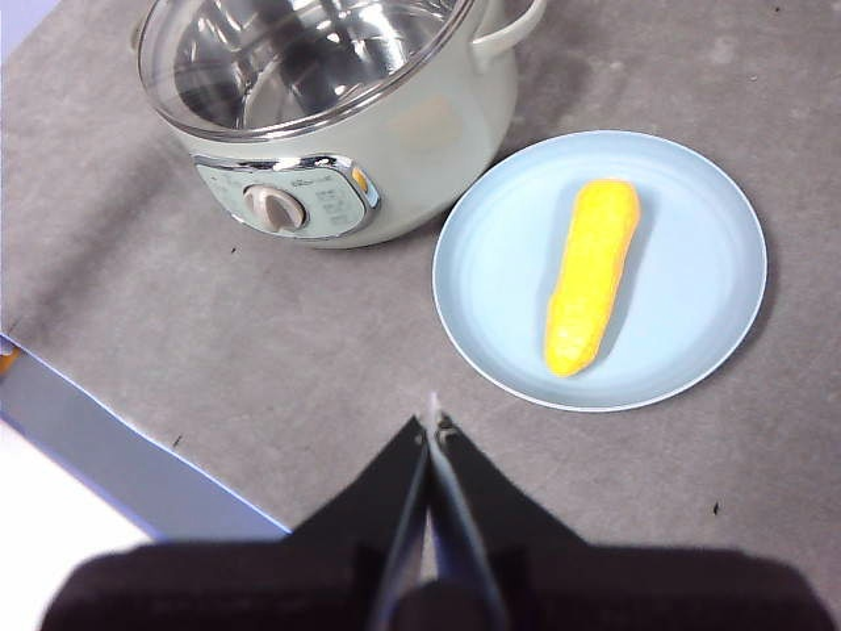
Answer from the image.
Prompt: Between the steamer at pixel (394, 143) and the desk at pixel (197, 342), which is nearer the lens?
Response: The steamer.

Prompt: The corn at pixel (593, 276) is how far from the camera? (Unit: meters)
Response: 0.351 meters.

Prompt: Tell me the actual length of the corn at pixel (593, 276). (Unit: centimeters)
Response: 12.7 centimeters.

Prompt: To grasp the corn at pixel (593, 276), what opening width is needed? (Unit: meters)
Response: 0.035 meters.

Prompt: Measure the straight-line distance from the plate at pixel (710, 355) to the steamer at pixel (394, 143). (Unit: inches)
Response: 8.5 inches.

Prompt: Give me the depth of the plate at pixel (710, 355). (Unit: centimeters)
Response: 33.6 centimeters.

